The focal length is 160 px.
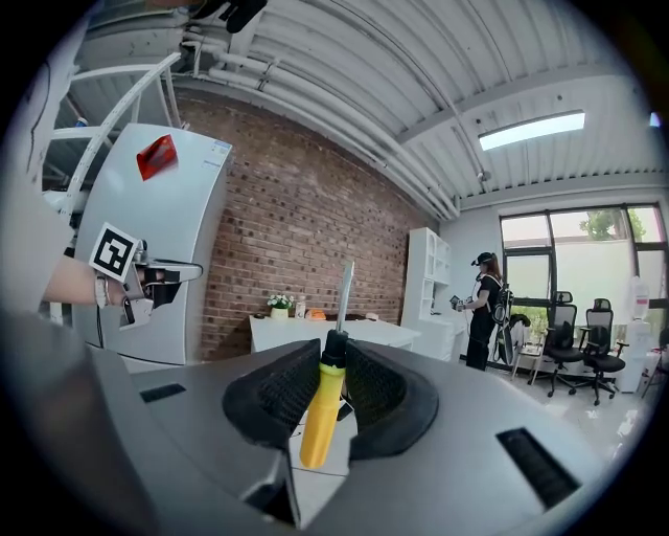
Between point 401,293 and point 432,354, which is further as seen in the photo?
point 401,293

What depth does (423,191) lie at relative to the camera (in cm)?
195.2

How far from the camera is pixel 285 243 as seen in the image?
119.2 cm

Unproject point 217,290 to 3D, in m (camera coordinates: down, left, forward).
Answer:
(0.168, 0.783, 0.923)

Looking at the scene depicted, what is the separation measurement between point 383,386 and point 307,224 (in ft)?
4.310

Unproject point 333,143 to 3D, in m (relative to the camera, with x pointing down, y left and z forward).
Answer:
(-1.296, 0.001, 1.445)

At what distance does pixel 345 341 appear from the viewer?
106mm

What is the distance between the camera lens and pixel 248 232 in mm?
1039

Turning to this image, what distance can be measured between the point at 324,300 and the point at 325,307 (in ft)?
0.195

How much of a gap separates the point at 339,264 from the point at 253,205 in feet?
2.857

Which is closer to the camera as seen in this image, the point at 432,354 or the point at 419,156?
the point at 432,354

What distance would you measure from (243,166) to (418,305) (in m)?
2.219

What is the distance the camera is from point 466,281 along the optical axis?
2.161 metres

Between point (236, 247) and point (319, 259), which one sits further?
point (319, 259)

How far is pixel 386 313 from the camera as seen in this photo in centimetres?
181.7

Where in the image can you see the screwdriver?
(319, 414)

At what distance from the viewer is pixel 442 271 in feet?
6.912

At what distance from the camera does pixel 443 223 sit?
2660 mm
